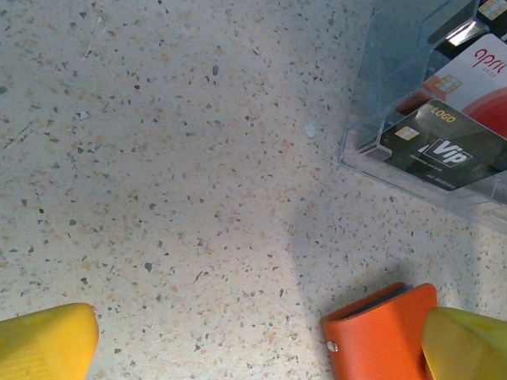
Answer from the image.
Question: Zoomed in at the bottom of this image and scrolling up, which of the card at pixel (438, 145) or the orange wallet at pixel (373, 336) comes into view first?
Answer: The orange wallet

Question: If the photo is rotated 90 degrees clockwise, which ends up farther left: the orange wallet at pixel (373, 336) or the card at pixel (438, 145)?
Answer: The orange wallet

